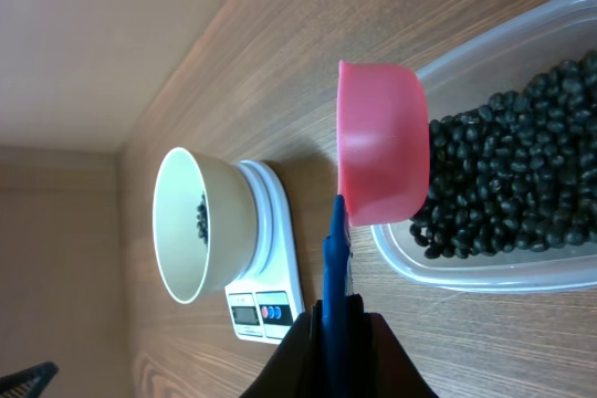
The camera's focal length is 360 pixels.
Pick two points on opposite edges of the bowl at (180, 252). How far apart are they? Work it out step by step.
Real span ≈ 13.9 cm
Edge pixels: (205, 155), (205, 295)
Span in pixels = 295 − 155 = 140 px
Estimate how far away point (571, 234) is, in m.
0.17
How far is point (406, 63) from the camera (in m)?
0.29
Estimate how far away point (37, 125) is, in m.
0.81
